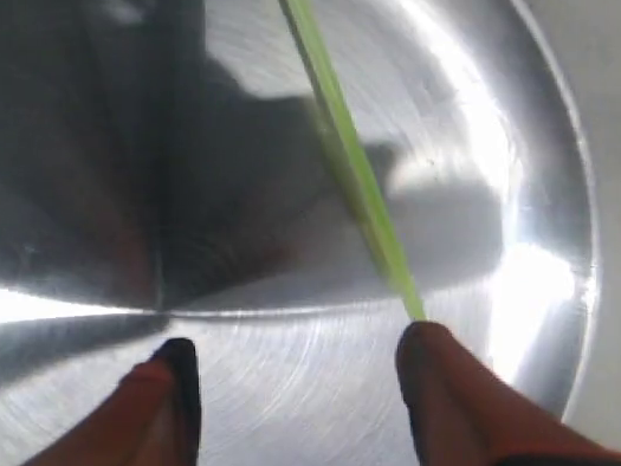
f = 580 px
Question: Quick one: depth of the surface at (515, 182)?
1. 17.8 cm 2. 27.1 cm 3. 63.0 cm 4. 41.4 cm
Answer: 1. 17.8 cm

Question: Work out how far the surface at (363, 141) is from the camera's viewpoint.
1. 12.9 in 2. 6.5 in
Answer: 2. 6.5 in

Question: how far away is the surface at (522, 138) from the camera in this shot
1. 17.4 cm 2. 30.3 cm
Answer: 1. 17.4 cm

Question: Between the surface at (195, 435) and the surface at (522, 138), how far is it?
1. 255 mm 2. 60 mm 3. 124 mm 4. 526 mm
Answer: 3. 124 mm

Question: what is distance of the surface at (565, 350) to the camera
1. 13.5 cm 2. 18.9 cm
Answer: 2. 18.9 cm

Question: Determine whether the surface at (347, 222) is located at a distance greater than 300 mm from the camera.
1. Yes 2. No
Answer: 2. No

